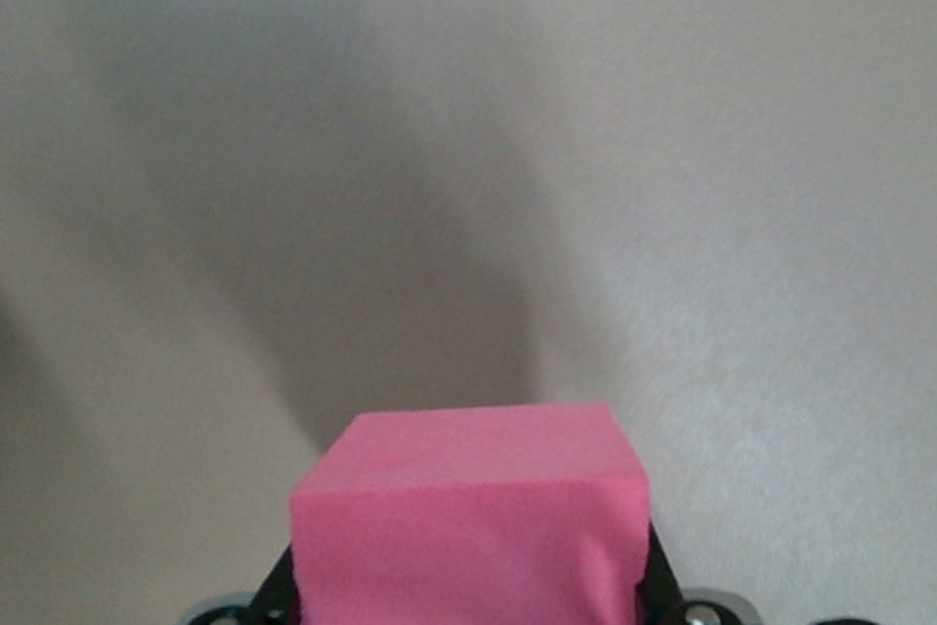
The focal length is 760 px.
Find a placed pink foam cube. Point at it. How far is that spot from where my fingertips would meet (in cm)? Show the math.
Where the fingertips would meet: at (480, 541), depth ≈ 16.4 cm
Placed pink foam cube: at (471, 541), depth ≈ 12.3 cm
Forward = object depth − fingertip depth = 12.3 − 16.4 = -4.1 cm
Right of the fingertips ≈ 0.1 cm
Down from the fingertips ≈ -1.5 cm
Distance = √(forward² + right² + down²) = √((-4.1)² + 0.1² + (-1.5)²) = 4.4 cm
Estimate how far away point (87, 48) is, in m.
0.22
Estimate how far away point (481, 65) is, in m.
0.22
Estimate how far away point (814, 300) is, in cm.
22.7
